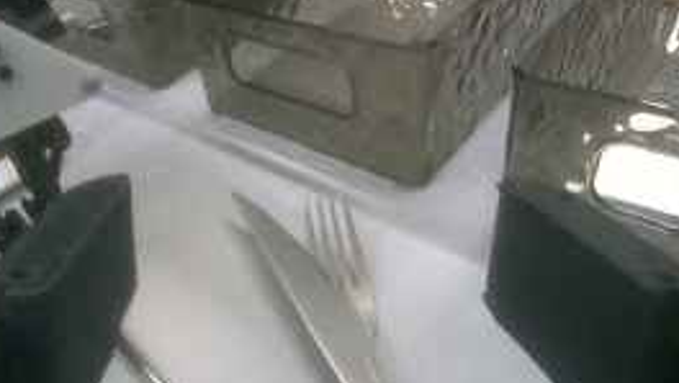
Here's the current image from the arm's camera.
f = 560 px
What's farther from the viewpoint: the spot at pixel column 142, row 39 or the knife at column 322, row 314?
=> The spot at pixel column 142, row 39.
Give me the depth of the fork at column 345, row 242. [inches] Round it.
=> 10 inches.
how far away is the fork at column 345, row 242 from the knife at column 322, row 314
[inches] Round it.
=> 2 inches.
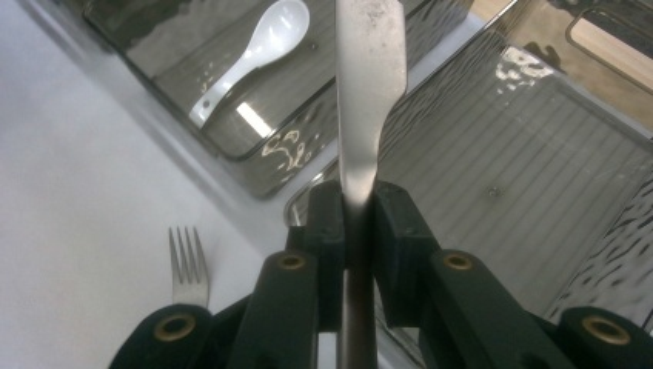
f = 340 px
What's farther from the viewpoint: the spot at pixel column 327, row 33 or the table knife at column 368, row 85?
=> The spot at pixel column 327, row 33.
Give me the depth of the spot at pixel column 488, row 354. [inches] Round it.
=> 2 inches.
how far away is the spot at pixel column 468, row 148 from the table knife at column 368, row 85
[inches] Round it.
=> 8 inches.
